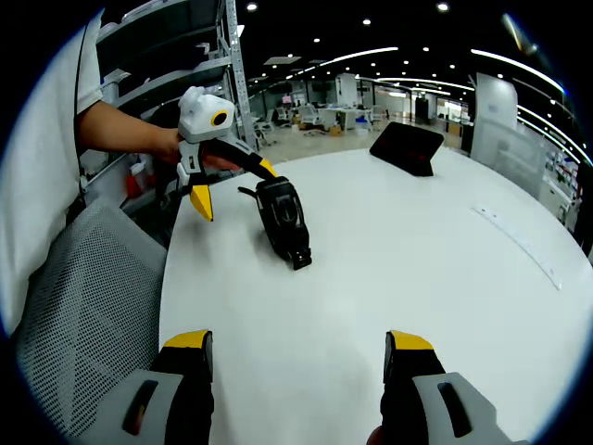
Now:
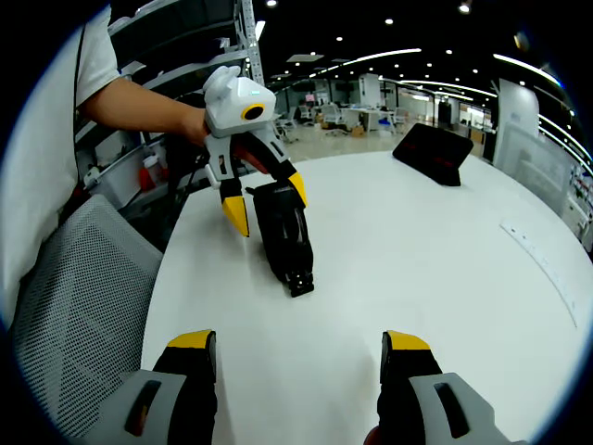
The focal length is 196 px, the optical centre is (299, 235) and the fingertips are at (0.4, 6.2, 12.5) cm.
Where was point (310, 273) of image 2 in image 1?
[307, 249]
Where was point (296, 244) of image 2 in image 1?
[294, 226]
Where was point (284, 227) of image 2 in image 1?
[287, 212]
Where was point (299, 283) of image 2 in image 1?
[299, 257]
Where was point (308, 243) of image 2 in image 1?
[304, 225]
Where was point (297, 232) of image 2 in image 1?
[296, 216]
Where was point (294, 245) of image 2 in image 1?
[293, 227]
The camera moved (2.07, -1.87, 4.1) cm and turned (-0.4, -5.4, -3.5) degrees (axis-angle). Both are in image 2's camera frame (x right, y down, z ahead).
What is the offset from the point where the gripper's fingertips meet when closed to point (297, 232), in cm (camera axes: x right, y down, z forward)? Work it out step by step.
Same point in image 1: (296, 216)
Lens distortion: small
Corrected for the turn = (296, 216) rotated by (0.4, 5.4, 3.5) degrees = (316, 215)
Disparity in x = 316 - 297 = 19 px
Pixels from centre = 316 - 299 = 17 px
Depth = (focal length * move right - pixels from centre * move ahead) / disparity = (196 * 2.07 - 17 * 4.1) / 19 = (405.72 - 69.7) / 19 = 336.02 / 19 = 17.7 cm
Right of the camera = (x - centre x) * depth / focal length = (297 - 299) * 17.7 / 196 = -0.2 cm
Down from the camera = (y - centre y) * depth / focal length = (232 - 235) * 17.7 / 196 = -0.3 cm
Offset = (right, down, depth) - fingertips = (-0.2, -0.3, 17.7) - (0.4, 6.2, 12.5) = (-0.6, -6.5, 5.2) cm
Between the fingers? no
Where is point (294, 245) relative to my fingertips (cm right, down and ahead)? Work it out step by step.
Same point in image 1: (293, 227)
Lens distortion: small
Corrected for the turn = (293, 227) rotated by (0.4, 5.4, 3.5) degrees = (312, 226)
Disparity in y = 226 - 245 = -19 px
Pixels from centre = 226 - 235 = -9 px
Depth = (focal length * move down - pixels from centre * move ahead) / disparity = (196 * (-1.87) - (-9) * 4.1) / (-19) = (-366.52 - (-36.9)) / (-19) = -329.62 / (-19) = 17.3 cm
Right of the camera = (x - centre x) * depth / focal length = (294 - 299) * 17.3 / 196 = -0.4 cm
Down from the camera = (y - centre y) * depth / focal length = (245 - 235) * 17.3 / 196 = 0.9 cm
Offset = (right, down, depth) - fingertips = (-0.4, 0.9, 17.3) - (0.4, 6.2, 12.5) = (-0.8, -5.3, 4.8) cm
Between the fingers? no
